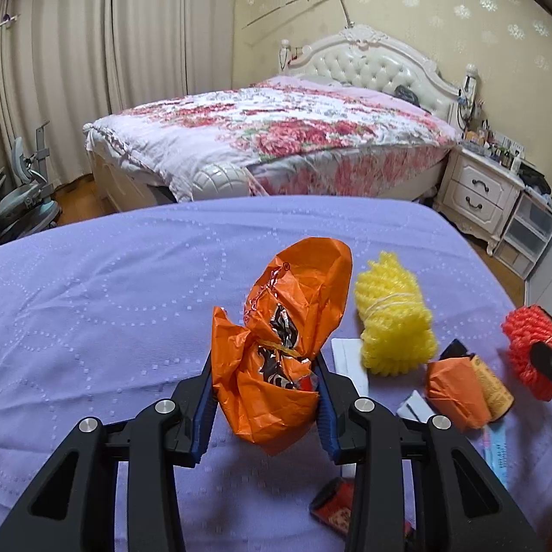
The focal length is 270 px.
### From this photo, how wide is the orange snack wrapper at pixel 263,381? Answer in a sentence.
From the image, the width of the orange snack wrapper at pixel 263,381 is estimated at 4.3 cm.

### Tell me the distance between the purple bed cover at pixel 74,322 and the orange snack wrapper at pixel 263,381. Answer in a sentence.
The estimated distance from the orange snack wrapper at pixel 263,381 to the purple bed cover at pixel 74,322 is 18.3 cm.

